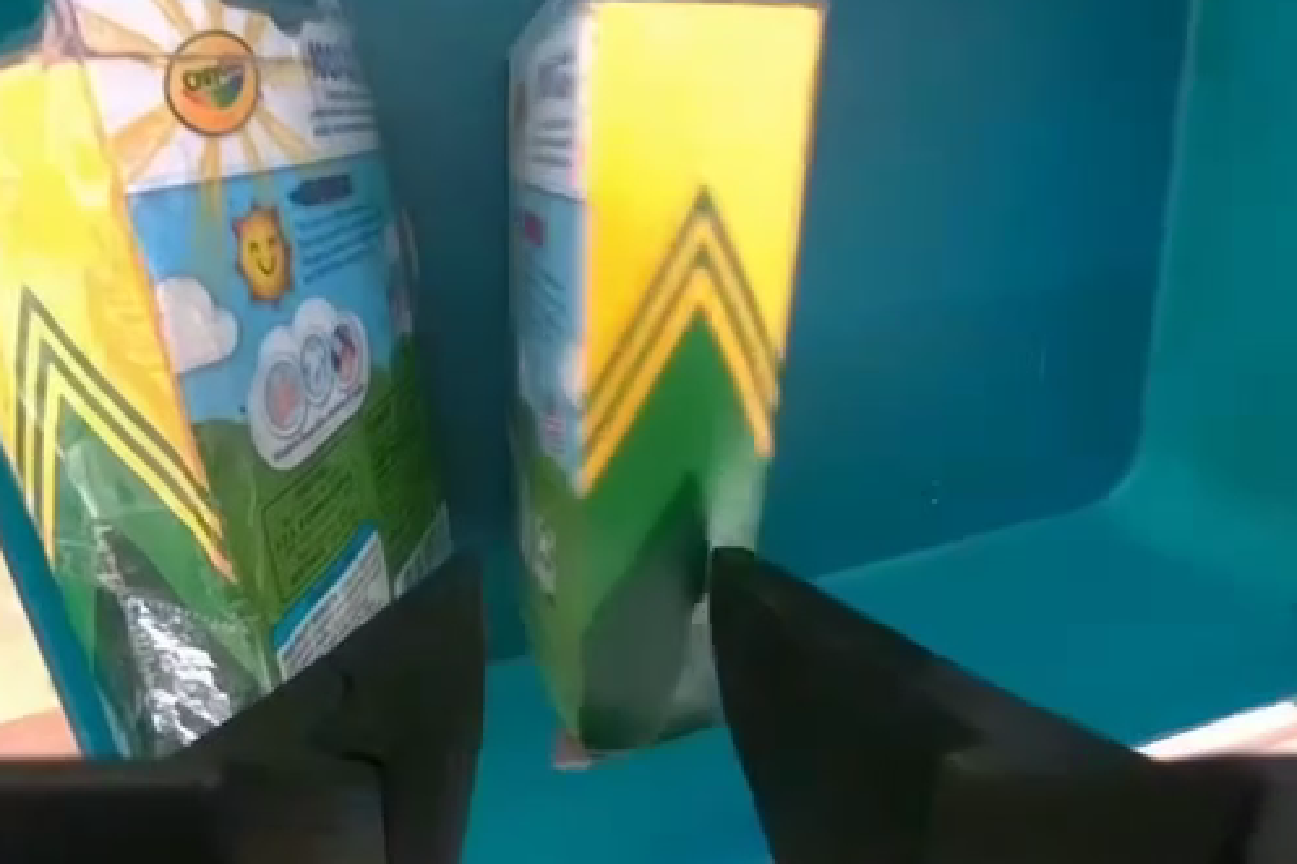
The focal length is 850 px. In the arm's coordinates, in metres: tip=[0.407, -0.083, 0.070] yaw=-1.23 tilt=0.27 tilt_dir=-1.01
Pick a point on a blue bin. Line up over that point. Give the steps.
Blue bin: pixel (1047, 246)
Going straight down, the gripper lands at: (608, 580)
Error right in the picture ~ 0.138 m
Error up in the picture ~ 0.035 m
Picture right, in the arm's axes = (cos(yaw), sin(yaw)) = (cos(-1.23), sin(-1.23)) = (0.334, -0.942)
Picture up, in the arm's axes = (-sin(yaw), cos(yaw)) = (0.942, 0.334)
Move = error right * picture right + error up * picture up = 0.138 * (0.334, -0.942) + 0.035 * (0.942, 0.334) = (0.079, -0.118) m
New position = tip + move = (0.407, -0.083) + (0.079, -0.118) = (0.486, -0.201) m
Length of the move = sqrt(0.079**2 + (-0.118)**2) = 0.142 m
Lined up already (within 0.02 m)? 0.142 >= 0.02, so no
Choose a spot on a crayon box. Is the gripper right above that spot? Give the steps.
Crayon box: pixel (643, 348)
Going straight down, the gripper lands at: (608, 580)
Error right in the picture ~ 0.002 m
Error up in the picture ~ 0.032 m
Picture right, in the arm's axes = (cos(yaw), sin(yaw)) = (cos(-1.23), sin(-1.23)) = (0.334, -0.942)
Picture up, in the arm's axes = (-sin(yaw), cos(yaw)) = (0.942, 0.334)
Move = error right * picture right + error up * picture up = 0.002 * (0.334, -0.942) + 0.032 * (0.942, 0.334) = (0.031, 0.009) m
New position = tip + move = (0.407, -0.083) + (0.031, 0.009) = (0.438, -0.074) m
Length of the move = sqrt(0.031**2 + 0.009**2) = 0.032 m
Lined up (within 0.02 m)? 0.032 >= 0.02, so no
